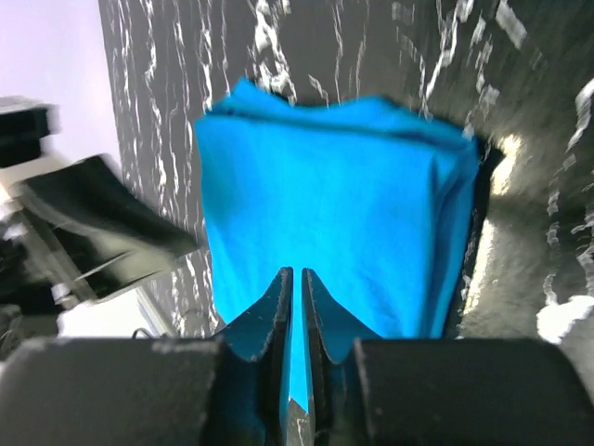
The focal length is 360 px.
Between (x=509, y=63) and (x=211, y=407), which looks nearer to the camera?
(x=211, y=407)

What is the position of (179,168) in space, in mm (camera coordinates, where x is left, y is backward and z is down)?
(150, -450, -72)

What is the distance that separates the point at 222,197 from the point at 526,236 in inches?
9.04

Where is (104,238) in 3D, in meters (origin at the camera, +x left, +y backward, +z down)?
(0.136, -0.250, 0.008)

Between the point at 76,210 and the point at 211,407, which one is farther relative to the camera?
the point at 76,210

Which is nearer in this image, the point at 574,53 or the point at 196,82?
the point at 574,53

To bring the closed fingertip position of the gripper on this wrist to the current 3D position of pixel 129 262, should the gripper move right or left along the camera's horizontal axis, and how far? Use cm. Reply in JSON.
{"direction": "left", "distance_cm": 11.7}

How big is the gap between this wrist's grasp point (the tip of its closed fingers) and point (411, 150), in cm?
7.2

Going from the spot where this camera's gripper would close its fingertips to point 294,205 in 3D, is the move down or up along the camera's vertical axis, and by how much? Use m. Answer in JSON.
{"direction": "up", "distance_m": 0.033}

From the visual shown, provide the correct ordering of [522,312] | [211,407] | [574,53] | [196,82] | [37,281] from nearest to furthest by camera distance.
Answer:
[211,407] < [574,53] < [522,312] < [37,281] < [196,82]

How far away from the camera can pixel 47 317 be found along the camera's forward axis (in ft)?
1.11

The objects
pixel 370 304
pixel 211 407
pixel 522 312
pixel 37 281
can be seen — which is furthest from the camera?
pixel 37 281

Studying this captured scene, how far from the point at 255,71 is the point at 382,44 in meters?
0.12

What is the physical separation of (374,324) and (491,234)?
0.07 meters

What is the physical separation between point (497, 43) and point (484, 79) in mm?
14

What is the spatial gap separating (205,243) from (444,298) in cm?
31.9

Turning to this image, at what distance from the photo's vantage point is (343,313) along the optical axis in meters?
0.10

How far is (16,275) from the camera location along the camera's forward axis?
0.31m

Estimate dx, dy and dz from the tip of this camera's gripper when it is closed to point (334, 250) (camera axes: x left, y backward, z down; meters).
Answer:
(-0.021, -0.059, -0.006)

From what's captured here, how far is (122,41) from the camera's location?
522 mm

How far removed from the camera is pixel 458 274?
0.576 feet

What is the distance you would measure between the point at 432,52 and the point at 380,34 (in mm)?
33

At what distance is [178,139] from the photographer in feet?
1.42

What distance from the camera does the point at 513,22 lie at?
0.14 m

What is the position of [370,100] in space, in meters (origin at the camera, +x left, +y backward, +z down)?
(-0.037, -0.193, -0.067)

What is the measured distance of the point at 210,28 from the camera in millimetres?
318

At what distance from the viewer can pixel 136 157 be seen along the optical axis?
0.59m
